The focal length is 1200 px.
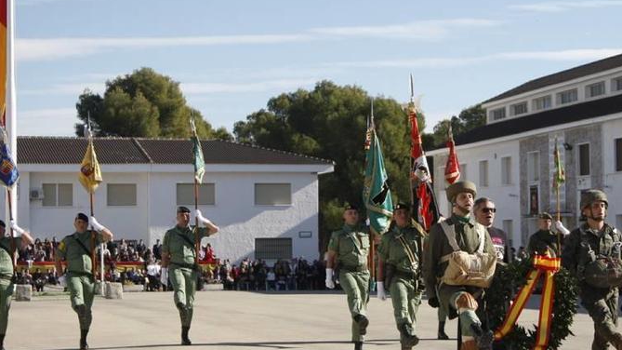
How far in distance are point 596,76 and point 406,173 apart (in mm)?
20885

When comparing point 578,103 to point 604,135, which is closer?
point 604,135

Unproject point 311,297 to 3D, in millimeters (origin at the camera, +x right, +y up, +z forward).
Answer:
(0, -3826, 37394)

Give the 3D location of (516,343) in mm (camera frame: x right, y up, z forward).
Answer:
(1958, -1599, 11398)

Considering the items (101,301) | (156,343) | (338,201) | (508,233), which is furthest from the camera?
(338,201)

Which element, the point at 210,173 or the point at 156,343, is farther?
the point at 210,173

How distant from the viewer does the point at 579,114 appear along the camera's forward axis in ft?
168

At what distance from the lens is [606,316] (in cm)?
1119

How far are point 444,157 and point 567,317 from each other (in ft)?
176

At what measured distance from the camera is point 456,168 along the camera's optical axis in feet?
75.0

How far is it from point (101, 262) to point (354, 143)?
40299mm

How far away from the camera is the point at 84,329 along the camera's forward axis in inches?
696

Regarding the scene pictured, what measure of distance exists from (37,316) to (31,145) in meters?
39.1

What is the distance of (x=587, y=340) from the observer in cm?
1775

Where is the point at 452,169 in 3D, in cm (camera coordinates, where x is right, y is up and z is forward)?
(261, 9, 2208)

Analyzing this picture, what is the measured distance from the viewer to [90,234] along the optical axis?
18.6 meters

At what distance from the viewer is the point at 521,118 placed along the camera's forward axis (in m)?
63.2

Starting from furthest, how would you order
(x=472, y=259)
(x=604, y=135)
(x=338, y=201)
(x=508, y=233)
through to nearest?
(x=338, y=201) > (x=508, y=233) > (x=604, y=135) > (x=472, y=259)

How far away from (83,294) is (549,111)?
4465 cm

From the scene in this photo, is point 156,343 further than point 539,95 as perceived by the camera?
No

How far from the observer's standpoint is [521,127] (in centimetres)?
5683

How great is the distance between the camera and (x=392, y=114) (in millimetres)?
76675

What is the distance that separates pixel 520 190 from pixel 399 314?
41437mm
